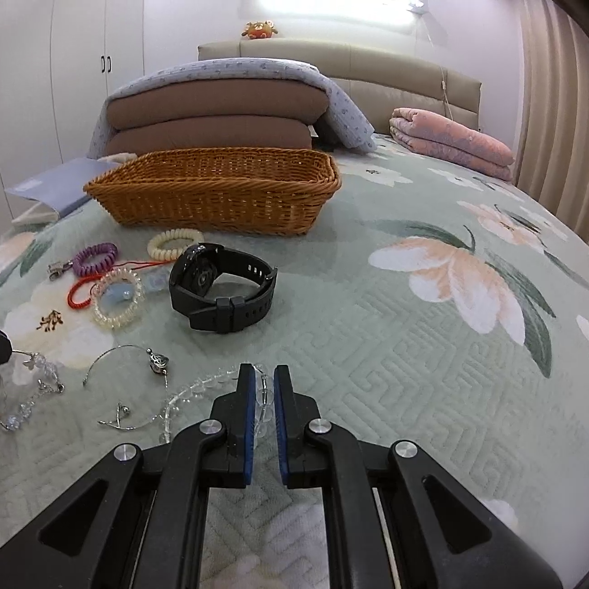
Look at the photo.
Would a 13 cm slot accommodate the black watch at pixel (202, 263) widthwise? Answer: yep
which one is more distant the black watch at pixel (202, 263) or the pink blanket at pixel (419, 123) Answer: the pink blanket
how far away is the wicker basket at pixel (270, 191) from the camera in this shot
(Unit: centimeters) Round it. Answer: about 23 cm
